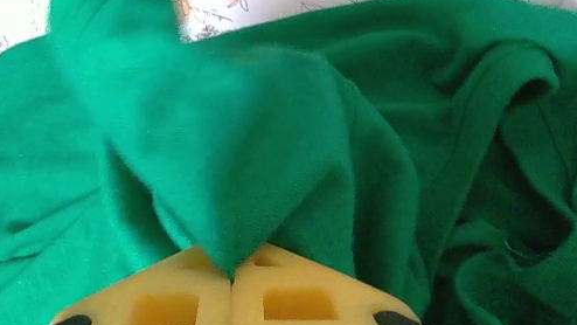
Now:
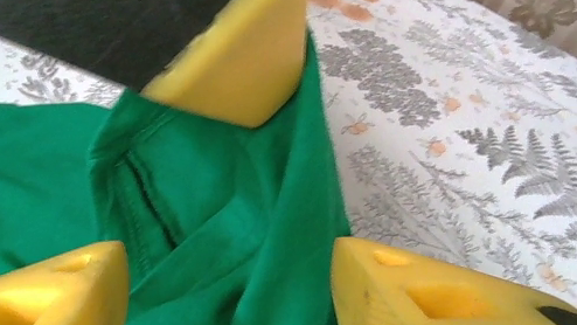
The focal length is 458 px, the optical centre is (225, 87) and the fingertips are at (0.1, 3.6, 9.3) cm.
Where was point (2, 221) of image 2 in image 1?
out of view
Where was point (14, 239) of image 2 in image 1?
[11, 209]
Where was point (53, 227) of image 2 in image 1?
[33, 180]
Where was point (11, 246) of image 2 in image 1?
[11, 216]
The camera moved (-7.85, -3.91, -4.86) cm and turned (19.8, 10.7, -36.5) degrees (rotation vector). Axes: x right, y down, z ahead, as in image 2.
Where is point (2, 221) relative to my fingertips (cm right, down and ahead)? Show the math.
Match in image 1: out of view, so can't triangulate
Depth by eye ≈ 25.1 cm
Right of the camera = (x - centre x) * depth / focal length = (2 - 225) * 25.1 / 458 = -12.2 cm
Down from the camera = (y - centre y) * depth / focal length = (221 - 87) * 25.1 / 458 = 7.3 cm
Offset = (right, down, depth) - fingertips = (-12.2, 7.3, 25.1) - (0.1, 3.6, 9.3) = (-12.3, 3.7, 15.8) cm
If I closed now, would that point be between the fingertips? no
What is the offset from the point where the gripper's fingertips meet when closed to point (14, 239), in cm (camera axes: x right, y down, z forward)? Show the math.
Match in image 1: (11, 209)
Lens distortion: small
Without the rotation = (11, 209) rotated by (-19.8, -10.7, 36.5) degrees = (-229, 186)
Parallax in x = -229 - 14 = -243 px
Pixels from centre = -229 - 225 = -454 px
Depth = (focal length * move right - pixels from centre * move ahead) / parallax = (458 * (-7.85) - (-454) * (-4.86)) / (-243) = (-3595.3 - 2206.44) / (-243) = -5801.74 / (-243) = 23.9 cm
Right of the camera = (x - centre x) * depth / focal length = (14 - 225) * 23.9 / 458 = -11.0 cm
Down from the camera = (y - centre y) * depth / focal length = (239 - 87) * 23.9 / 458 = 7.9 cm
Offset = (right, down, depth) - fingertips = (-11.0, 7.9, 23.9) - (0.1, 3.6, 9.3) = (-11.1, 4.3, 14.6) cm
If I closed now, would that point be between the fingertips? no
